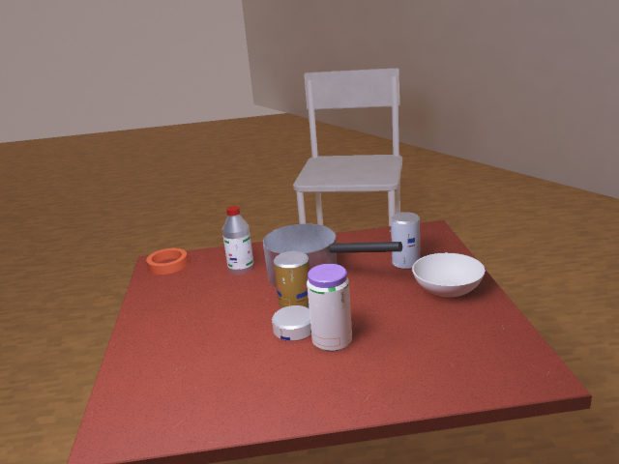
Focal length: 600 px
- Find out if the bowl at (448, 274) is farther than 0.6 meters from the camera
Reply YES or NO.
- YES
- Find out if the surface at (40, 371) is farther than 1 meter from the camera
Reply YES or NO.
- YES
- Find out if the can at (409, 238) is farther than 0.8 meters from the camera
Reply YES or NO.
- YES
- Find out if the surface at (410, 225) is farther than 2.8 meters from the camera
Reply YES or NO.
- NO
- Find out if the surface at (292, 293) is farther than 2 meters from the camera
Reply YES or NO.
- NO
- Find out if the surface at (363, 452) is farther than 1 meter from the camera
Reply YES or NO.
- YES
